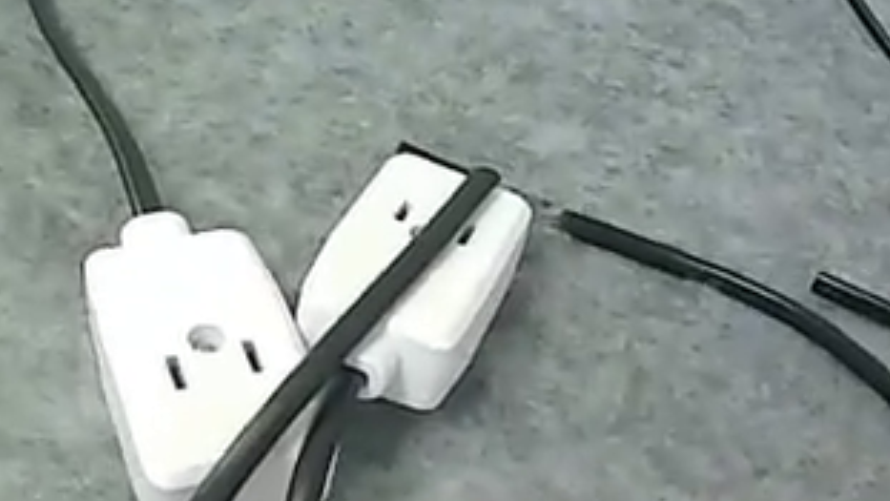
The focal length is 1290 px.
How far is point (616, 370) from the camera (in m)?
0.26
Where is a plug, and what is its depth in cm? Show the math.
Position in the image: (196, 336)
Opposite edges: (103, 389), (298, 332)
Apparent size = √((298 − 103)² + (389 − 332)²) = 203 px
Actual size ≈ 3.1 cm
Distance = focal length × actual size ÷ apparent size = 1290 × 3.1 ÷ 203 = 19.7 cm
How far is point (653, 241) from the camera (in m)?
0.28
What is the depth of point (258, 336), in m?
0.21
